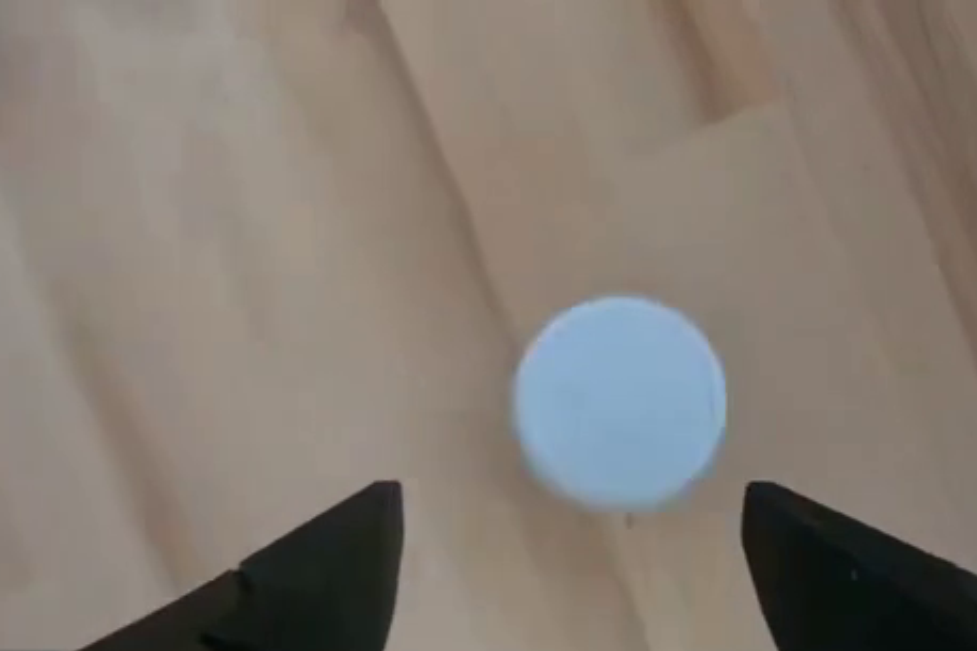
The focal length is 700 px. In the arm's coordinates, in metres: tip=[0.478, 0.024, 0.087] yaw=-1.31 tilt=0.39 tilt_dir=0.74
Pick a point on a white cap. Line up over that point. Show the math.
White cap: at (617, 408)
Where the gripper would land: (586, 496)
Gap right in the image ≈ 0.005 m
Gap up in the image ≈ 0.015 m
Image right, in the arm's axes = (cos(yaw), sin(yaw)) = (cos(-1.31), sin(-1.31)) = (0.258, -0.966)
Image up, in the arm's axes = (-sin(yaw), cos(yaw)) = (0.966, 0.258)
Move = gap right * image right + gap up * image up = 0.005 * (0.258, -0.966) + 0.015 * (0.966, 0.258) = (0.016, -0.001) m
Target = tip + move = (0.478, 0.024) + (0.016, -0.001) = (0.494, 0.023) m
Distance to move = sqrt(0.016^2 + (-0.001)^2) = 0.016 m
Lined up before the move (within 0.02 m)? 0.016 < 0.02, so yes
